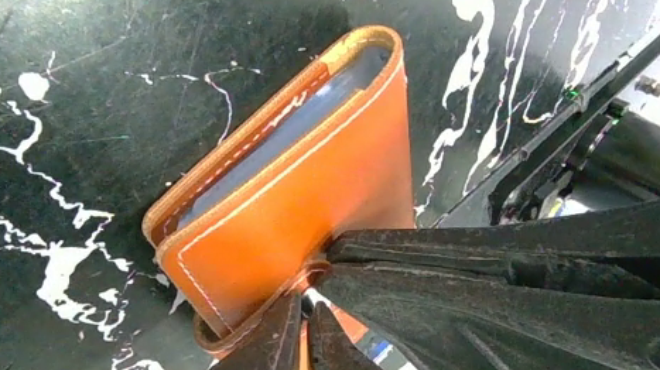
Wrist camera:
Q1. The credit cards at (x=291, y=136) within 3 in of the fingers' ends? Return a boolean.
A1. true

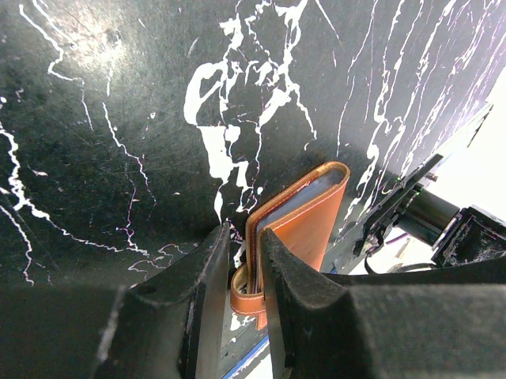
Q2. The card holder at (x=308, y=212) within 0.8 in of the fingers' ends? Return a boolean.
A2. false

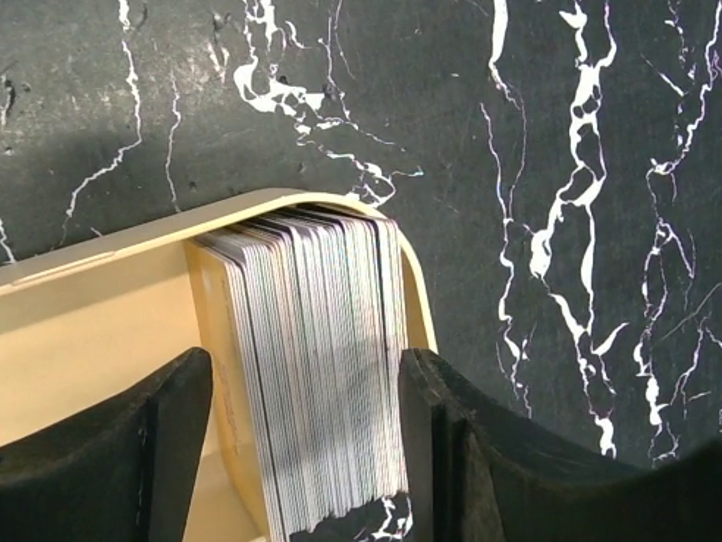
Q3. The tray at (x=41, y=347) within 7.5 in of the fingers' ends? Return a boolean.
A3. true

